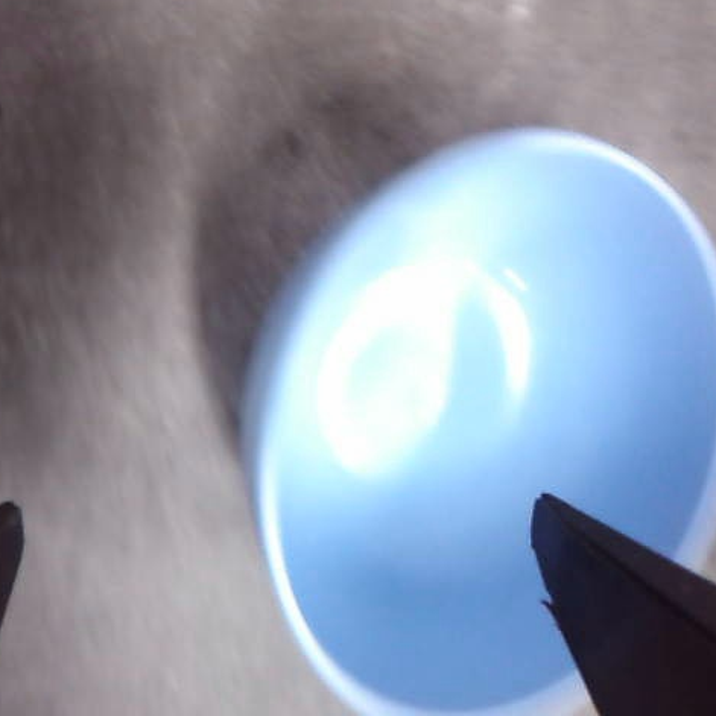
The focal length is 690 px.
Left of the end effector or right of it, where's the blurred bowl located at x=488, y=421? right
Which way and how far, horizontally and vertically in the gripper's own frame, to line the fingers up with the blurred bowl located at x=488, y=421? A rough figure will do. right 6 centimeters, down 3 centimeters
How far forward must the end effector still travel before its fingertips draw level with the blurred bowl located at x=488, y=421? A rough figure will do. 9 centimeters
